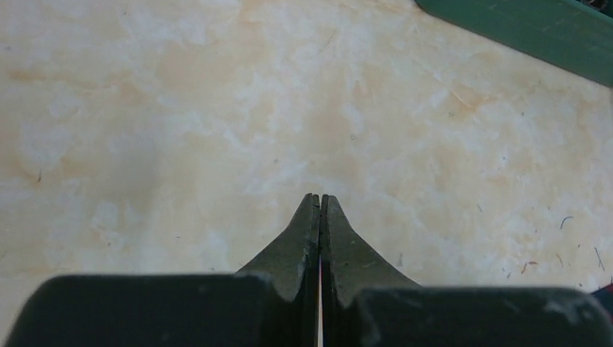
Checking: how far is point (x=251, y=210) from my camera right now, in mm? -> 270 mm
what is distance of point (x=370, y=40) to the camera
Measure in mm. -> 325 mm
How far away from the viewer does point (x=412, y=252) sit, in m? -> 0.308 m
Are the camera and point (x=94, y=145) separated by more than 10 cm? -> Yep
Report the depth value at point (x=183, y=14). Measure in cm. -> 27.2 cm
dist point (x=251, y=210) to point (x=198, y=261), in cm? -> 4.5 cm
